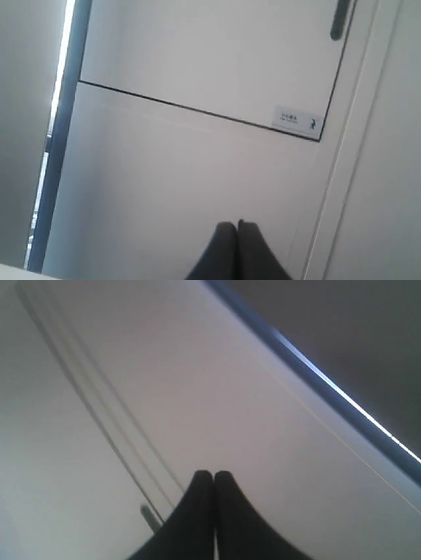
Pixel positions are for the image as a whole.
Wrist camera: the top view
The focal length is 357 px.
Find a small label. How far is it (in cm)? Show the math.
Pixel: (296, 120)
Opposite edges: (273, 116), (321, 129)
Span in pixels = √((321 − 273)² + (129 − 116)²) = 50 px
Physical span ≈ 15.6 cm
Depth = focal length × physical span / span in pixels = 357 × 15.6 / 50 = 111.4 cm
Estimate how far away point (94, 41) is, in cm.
118.4
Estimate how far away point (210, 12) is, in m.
1.146
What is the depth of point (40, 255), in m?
1.203
